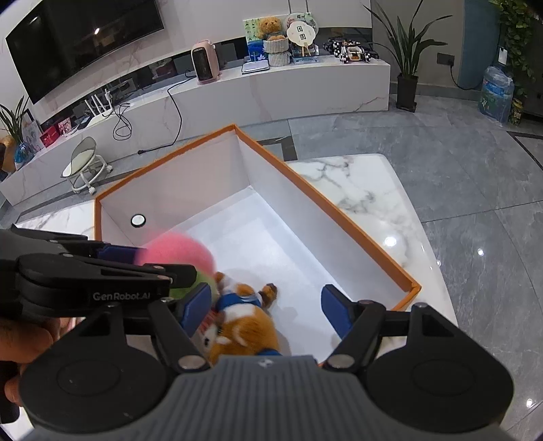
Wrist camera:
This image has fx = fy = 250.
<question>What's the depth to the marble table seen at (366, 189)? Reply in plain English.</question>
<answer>The marble table seen at (366, 189) sits about 357 millimetres away.</answer>
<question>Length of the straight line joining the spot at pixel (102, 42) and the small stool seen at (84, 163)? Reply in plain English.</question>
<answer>That's roughly 761 millimetres.</answer>
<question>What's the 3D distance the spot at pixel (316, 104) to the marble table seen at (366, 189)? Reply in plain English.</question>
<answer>Best guess: 1118 millimetres.</answer>
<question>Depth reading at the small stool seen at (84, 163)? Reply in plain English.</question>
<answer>The depth is 1189 millimetres.</answer>
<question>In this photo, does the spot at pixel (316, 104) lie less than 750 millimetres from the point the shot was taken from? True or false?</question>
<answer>False.</answer>
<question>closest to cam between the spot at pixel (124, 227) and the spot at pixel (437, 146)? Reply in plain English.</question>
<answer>The spot at pixel (124, 227), I think.</answer>
